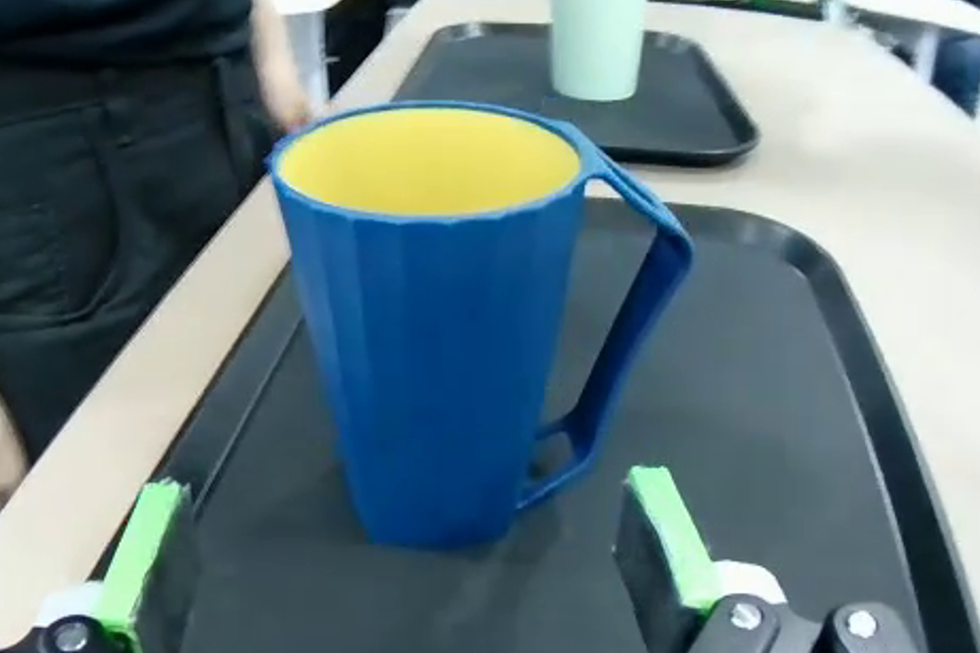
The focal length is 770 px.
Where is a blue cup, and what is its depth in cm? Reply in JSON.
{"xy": [415, 264], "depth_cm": 15.7}
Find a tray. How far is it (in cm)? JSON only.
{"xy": [685, 120], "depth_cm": 53.4}
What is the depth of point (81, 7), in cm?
35.1
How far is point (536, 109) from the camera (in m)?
0.552
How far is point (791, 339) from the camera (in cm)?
30.3
